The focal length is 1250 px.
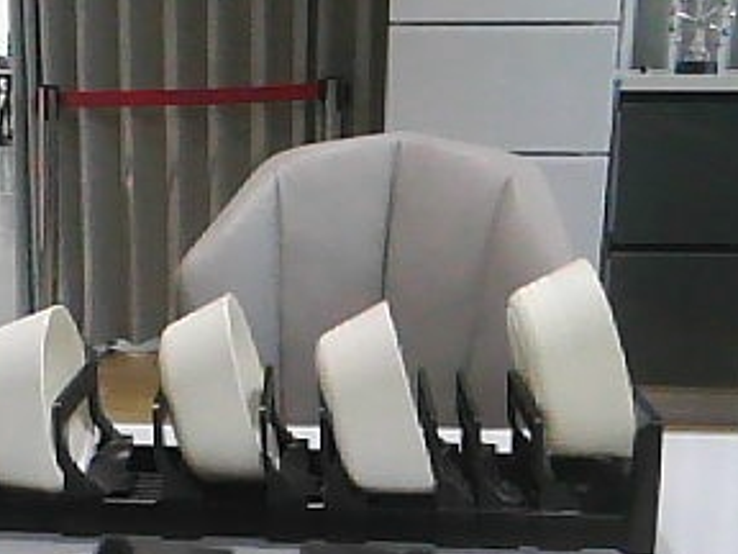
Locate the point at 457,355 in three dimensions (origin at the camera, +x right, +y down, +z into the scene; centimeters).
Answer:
(10.6, 9.4, 152.1)

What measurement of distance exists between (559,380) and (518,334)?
0.045m

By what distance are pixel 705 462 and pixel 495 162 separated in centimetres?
73.8

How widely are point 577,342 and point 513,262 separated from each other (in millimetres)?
793

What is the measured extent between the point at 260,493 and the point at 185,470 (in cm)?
4.9

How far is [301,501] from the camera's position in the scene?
0.704 metres

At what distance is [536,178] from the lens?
60.74 inches

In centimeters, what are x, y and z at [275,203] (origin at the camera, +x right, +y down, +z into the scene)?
(-11.6, -9.0, 155.6)

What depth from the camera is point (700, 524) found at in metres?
0.758

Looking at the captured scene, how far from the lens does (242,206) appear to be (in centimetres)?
154.2

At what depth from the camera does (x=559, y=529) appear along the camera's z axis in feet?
2.317

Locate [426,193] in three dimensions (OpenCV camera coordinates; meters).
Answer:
(0.070, -0.102, 1.572)

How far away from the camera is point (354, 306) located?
61.70 inches

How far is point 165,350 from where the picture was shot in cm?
72.8

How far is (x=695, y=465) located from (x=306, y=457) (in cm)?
27.3

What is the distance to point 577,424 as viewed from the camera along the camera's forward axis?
0.705 meters

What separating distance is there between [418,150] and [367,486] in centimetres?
92.9

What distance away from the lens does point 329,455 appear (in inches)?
28.57
